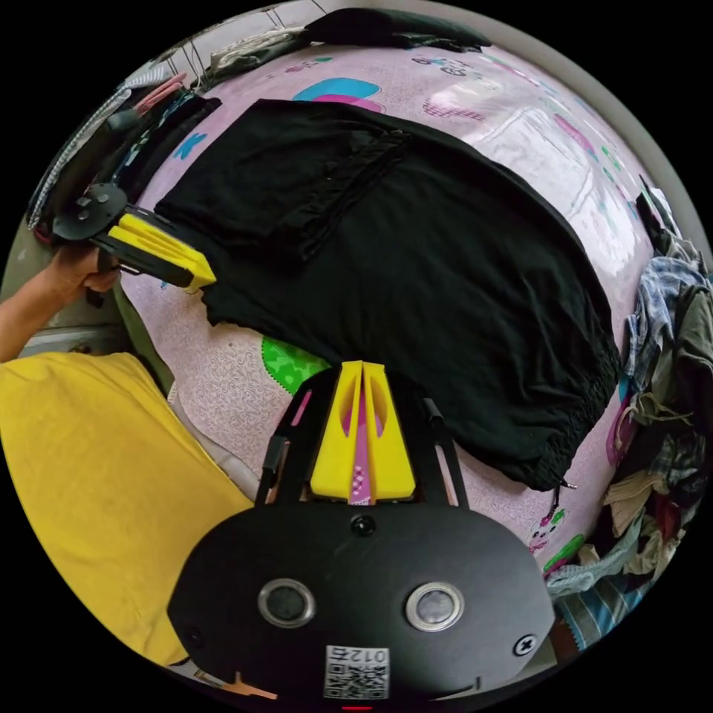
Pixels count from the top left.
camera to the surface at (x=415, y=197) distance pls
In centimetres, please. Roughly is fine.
Close to 14 cm.
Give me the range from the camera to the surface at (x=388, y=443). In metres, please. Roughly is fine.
Approximately 0.07 m.
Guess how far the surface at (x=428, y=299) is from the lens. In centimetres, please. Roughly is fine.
The surface at (x=428, y=299) sits about 15 cm away.
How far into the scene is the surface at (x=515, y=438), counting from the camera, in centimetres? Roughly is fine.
About 15 cm from the camera.
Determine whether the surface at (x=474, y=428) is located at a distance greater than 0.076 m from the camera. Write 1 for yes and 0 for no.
1
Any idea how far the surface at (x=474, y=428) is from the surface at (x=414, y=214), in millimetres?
That's roughly 186 mm.
